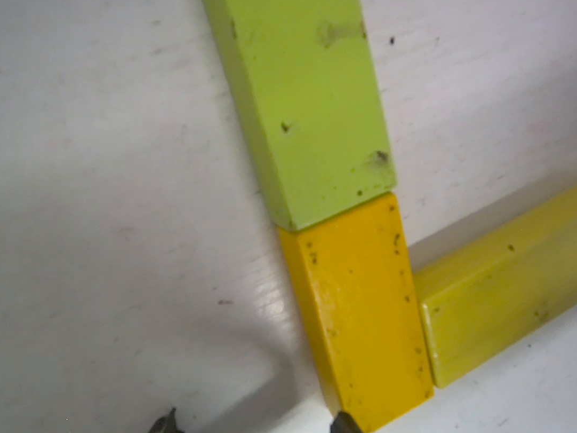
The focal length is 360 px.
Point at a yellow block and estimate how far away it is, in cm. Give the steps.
Location: (519, 276)
Edge pixels: (506, 223), (559, 314)
Apparent size = √((559 − 506)² + (314 − 223)²) = 105 px
Real size ≈ 3.1 cm
Distance from the camera = focal length × real size / apparent size = 360 × 3.1 / 105 = 10.6 cm
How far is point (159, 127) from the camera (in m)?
0.082
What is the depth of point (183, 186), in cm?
8.7
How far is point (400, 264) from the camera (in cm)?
9.2
